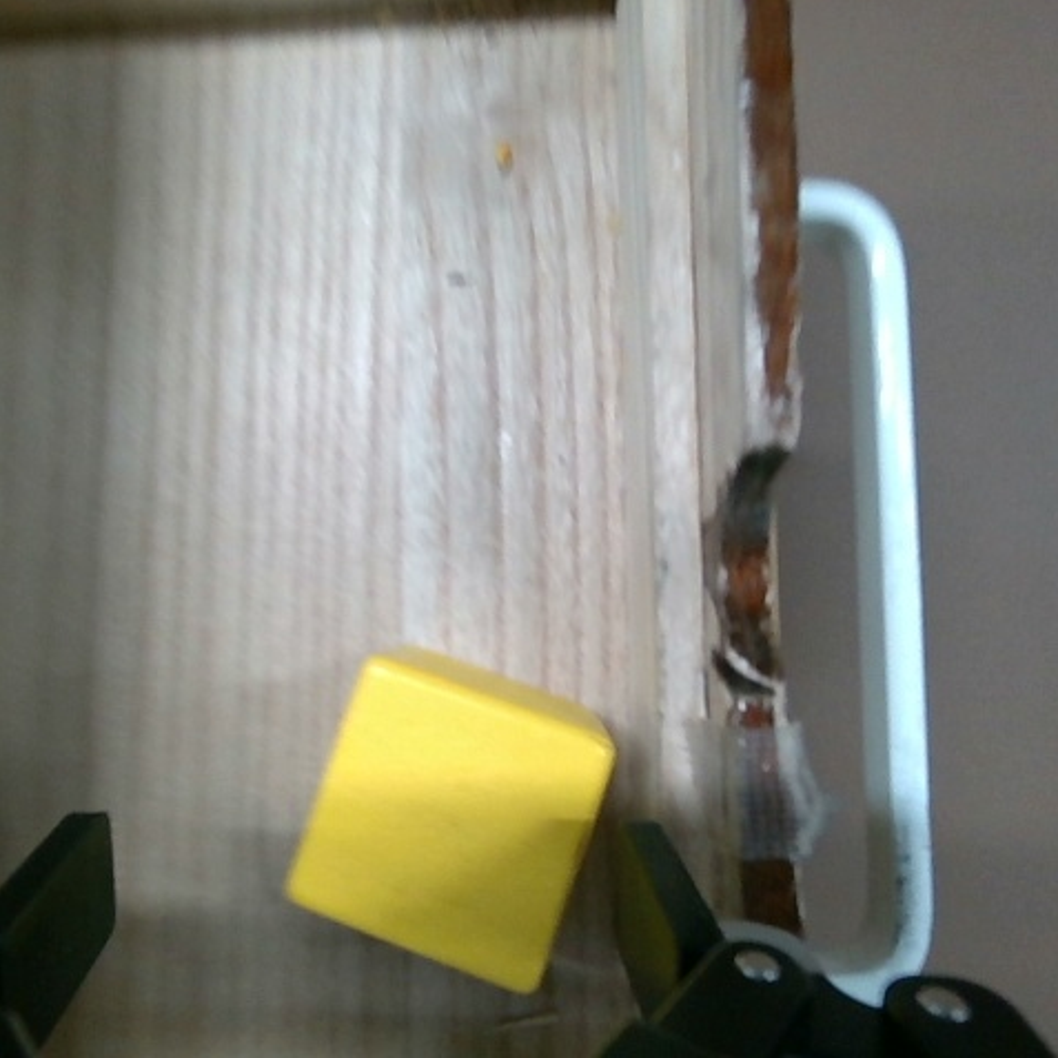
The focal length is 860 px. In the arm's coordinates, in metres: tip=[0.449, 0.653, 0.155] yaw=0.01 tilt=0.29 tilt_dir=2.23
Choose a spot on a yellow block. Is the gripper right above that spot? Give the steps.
Yellow block: pixel (451, 826)
Going straight down, the gripper lands at: (380, 833)
Gap right in the image: about 0.015 m
Gap up in the image: about 0.002 m
Image right, in the arm's axes = (cos(yaw), sin(yaw)) = (cos(0.01), sin(0.01)) = (1.000, 0.010)
Image up, in the arm's axes = (-sin(yaw), cos(yaw)) = (-0.010, 1.000)
Move = gap right * image right + gap up * image up = 0.015 * (1.000, 0.010) + 0.002 * (-0.010, 1.000) = (0.015, 0.002) m
Goal = tip + move = (0.449, 0.653) + (0.015, 0.002) = (0.464, 0.655) m
Length of the move = sqrt(0.015^2 + 0.002^2) = 0.015 m
Lined up (within 0.02 m)? 0.015 < 0.02, so yes
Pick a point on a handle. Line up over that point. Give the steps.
Handle: pixel (846, 220)
Going straight down, the gripper lands at: (380, 833)
Gap right in the image: about 0.099 m
Gap up in the image: about 0.125 m
Image right, in the arm's axes = (cos(yaw), sin(yaw)) = (cos(0.01), sin(0.01)) = (1.000, 0.010)
Image up, in the arm's axes = (-sin(yaw), cos(yaw)) = (-0.010, 1.000)
Move = gap right * image right + gap up * image up = 0.099 * (1.000, 0.010) + 0.125 * (-0.010, 1.000) = (0.098, 0.126) m
Goal = tip + move = (0.449, 0.653) + (0.098, 0.126) = (0.547, 0.779) m
Length of the move = sqrt(0.098^2 + 0.126^2) = 0.160 m
Already lined up (within 0.02 m)? 0.160 >= 0.02, so no
